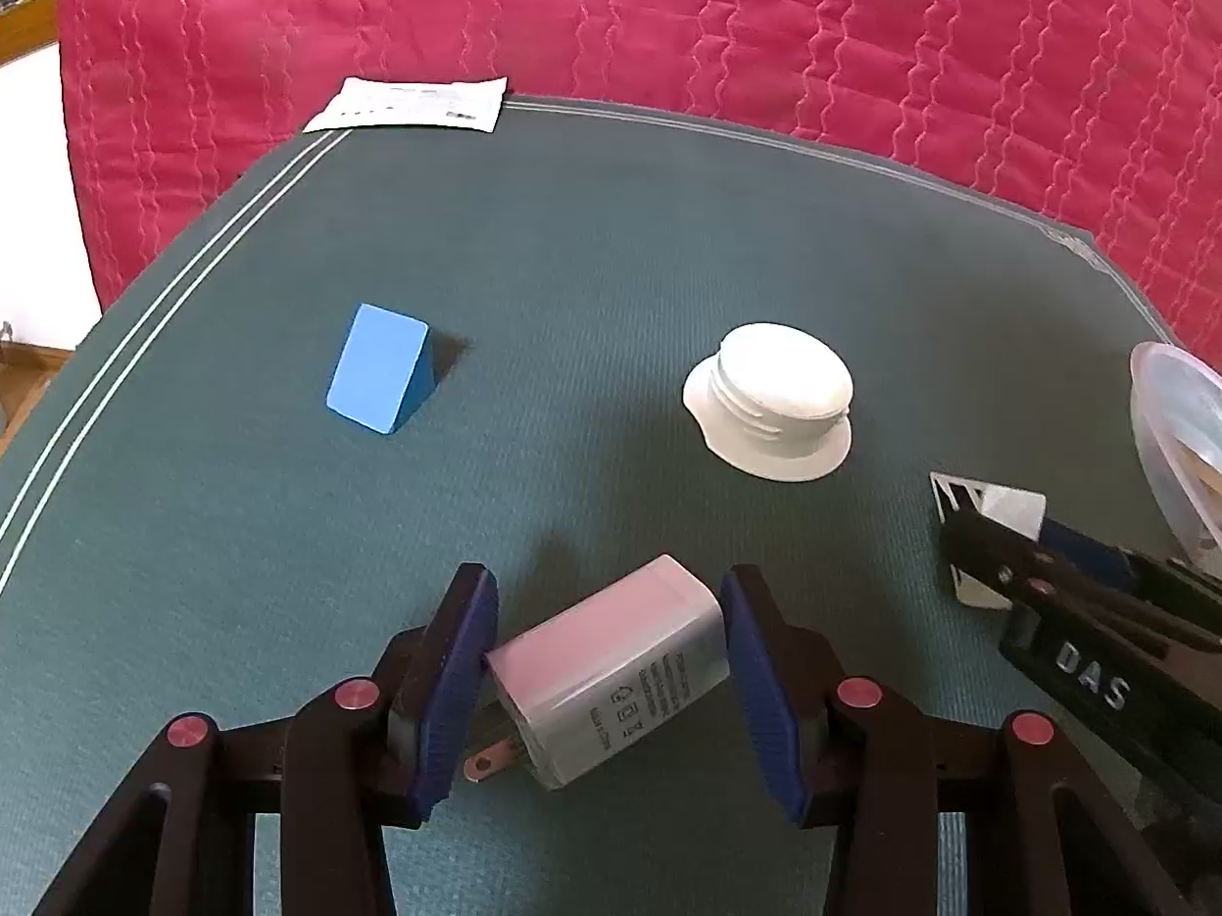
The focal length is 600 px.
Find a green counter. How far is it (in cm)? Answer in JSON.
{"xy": [707, 241], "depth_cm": 30.5}
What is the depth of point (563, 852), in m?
0.109
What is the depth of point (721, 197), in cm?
34.9
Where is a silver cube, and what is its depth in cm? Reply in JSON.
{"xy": [986, 510], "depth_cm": 17.0}
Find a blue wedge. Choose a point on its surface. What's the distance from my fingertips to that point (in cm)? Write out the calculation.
Where the fingertips would meet: at (610, 574), depth ≈ 13.1 cm
Blue wedge: at (380, 367), depth ≈ 18.6 cm
Forward = object depth - fingertip depth = 18.6 - 13.1 = 5.5 cm
Right of the fingertips ≈ -7.5 cm
Down from the fingertips ≈ -5.1 cm
Distance = sqrt(forward^2 + right^2 + down^2) = sqrt(5.5^2 + (-7.5)^2 + (-5.1)^2) = 10.6 cm
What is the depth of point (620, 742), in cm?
10.8
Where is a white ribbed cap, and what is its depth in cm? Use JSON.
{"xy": [772, 404], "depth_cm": 18.8}
